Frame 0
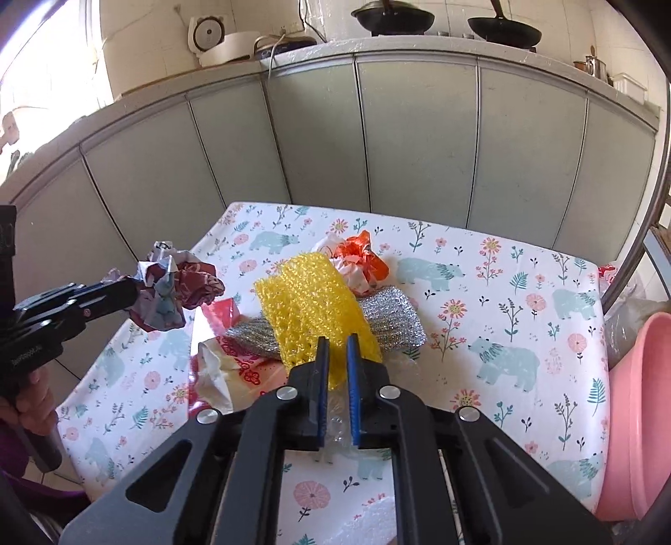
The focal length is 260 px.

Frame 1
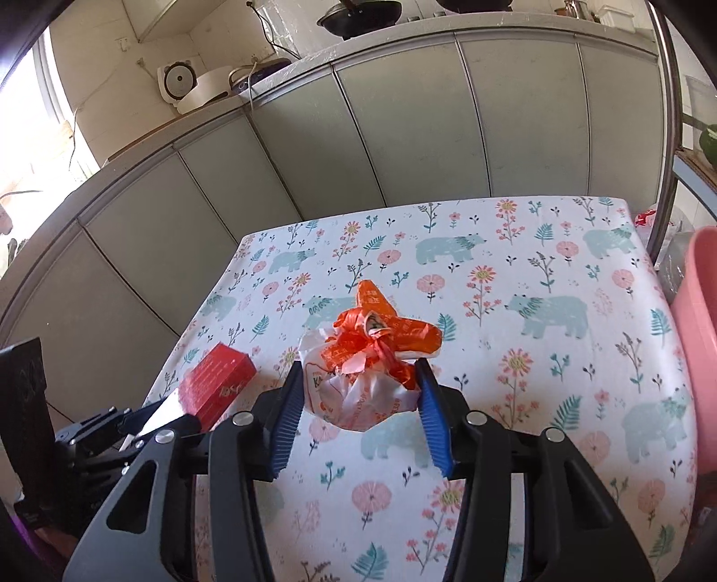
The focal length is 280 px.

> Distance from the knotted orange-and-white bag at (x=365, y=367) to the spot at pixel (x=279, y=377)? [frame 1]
Straight line: 0.136 m.
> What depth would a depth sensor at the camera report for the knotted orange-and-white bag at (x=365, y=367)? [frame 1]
0.101 m.
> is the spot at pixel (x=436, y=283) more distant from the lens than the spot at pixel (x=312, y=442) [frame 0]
yes
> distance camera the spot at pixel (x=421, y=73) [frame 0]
Somewhere near 0.580 m.
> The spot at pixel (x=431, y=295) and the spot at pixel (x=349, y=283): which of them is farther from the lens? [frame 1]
Looks like the spot at pixel (x=349, y=283).
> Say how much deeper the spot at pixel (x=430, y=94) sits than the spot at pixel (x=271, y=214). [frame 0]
By about 0.279 m.
